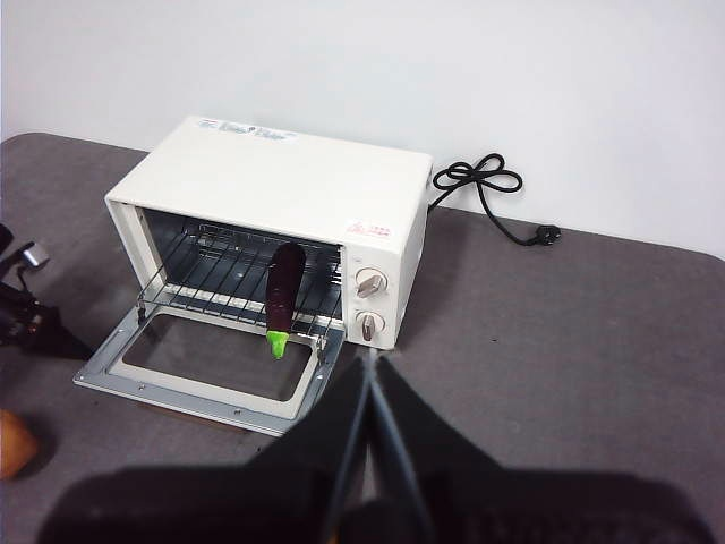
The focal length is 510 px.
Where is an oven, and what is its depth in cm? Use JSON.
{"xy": [283, 169], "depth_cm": 65.8}
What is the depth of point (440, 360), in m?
0.701
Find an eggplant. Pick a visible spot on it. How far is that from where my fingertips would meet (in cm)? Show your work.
Where the fingertips would meet: at (375, 392), depth: about 12.3 cm
Eggplant: at (283, 288), depth: about 63.0 cm
Ahead = object depth - fingertip depth = 63.0 - 12.3 = 50.7 cm
Right of the fingertips: about -11.0 cm
Down from the fingertips: about -0.7 cm
Distance = sqrt(ahead^2 + right^2 + down^2) = sqrt(50.7^2 + (-11.0)^2 + (-0.7)^2) = 51.9 cm
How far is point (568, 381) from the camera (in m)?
0.688
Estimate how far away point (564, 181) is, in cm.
86.7
